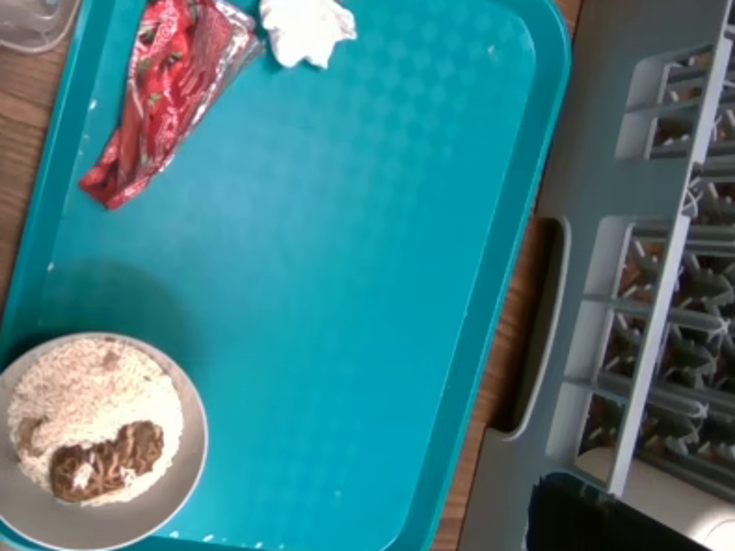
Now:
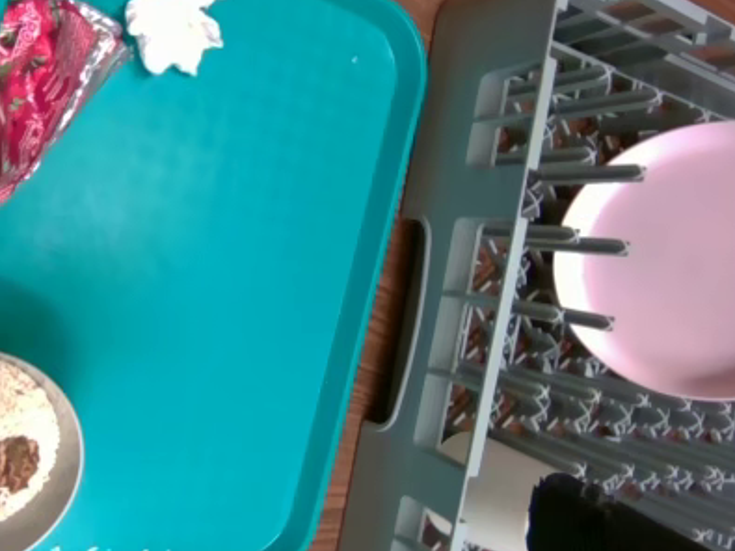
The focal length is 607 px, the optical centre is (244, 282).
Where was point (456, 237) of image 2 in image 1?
[601, 237]
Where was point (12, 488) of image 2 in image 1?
[137, 471]
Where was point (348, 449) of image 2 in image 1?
[470, 457]
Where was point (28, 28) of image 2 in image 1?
[166, 25]
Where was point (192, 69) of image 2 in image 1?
[323, 62]
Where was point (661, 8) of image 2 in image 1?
out of view
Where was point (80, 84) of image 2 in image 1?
[215, 78]
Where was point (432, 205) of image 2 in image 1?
[572, 203]
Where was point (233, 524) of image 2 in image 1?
[347, 524]
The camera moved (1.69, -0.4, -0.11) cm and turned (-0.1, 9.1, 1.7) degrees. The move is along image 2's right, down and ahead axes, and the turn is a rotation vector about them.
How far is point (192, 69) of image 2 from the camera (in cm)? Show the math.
Same point in image 1: (323, 62)
Lens distortion: small
With the camera's turn undone = (323, 62) rotated by (0.1, -9.1, -1.7) degrees = (220, 62)
Disparity in x = 220 − 192 = 28 px
Pixels from centre = 220 − 244 = -24 px
Depth = (focal length × move right − pixels from centre × move ahead) / disparity = (607 × 1.69 − (-24) × (-0.11)) / 28 = (1025.83 − 2.64) / 28 = 1023.19 / 28 = 36.5 cm
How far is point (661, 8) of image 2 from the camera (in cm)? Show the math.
Same point in image 1: out of view, so can't triangulate
Depth ≈ 40.1 cm
